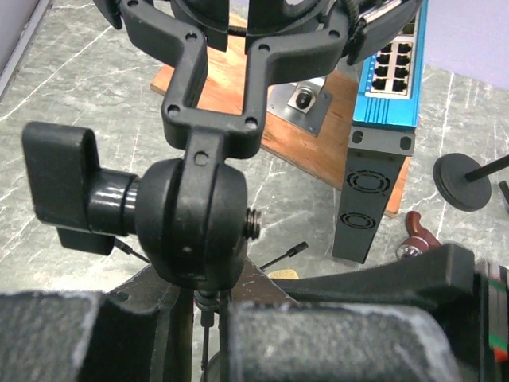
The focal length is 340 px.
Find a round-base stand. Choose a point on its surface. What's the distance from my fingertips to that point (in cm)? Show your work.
Where the fingertips would meet: pixel (212, 233), depth ≈ 14.9 cm
Round-base stand: pixel (467, 194), depth ≈ 58.9 cm
Forward = object depth - fingertip depth = 58.9 - 14.9 = 44.0 cm
Right of the fingertips ≈ 42.3 cm
Down from the fingertips ≈ -1.5 cm
Total distance = sqrt(forward^2 + right^2 + down^2) = sqrt(44.0^2 + 42.3^2 + (-1.5)^2) = 61.1 cm
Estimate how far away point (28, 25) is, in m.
0.54
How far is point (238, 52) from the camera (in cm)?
58.9
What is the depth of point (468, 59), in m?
0.70
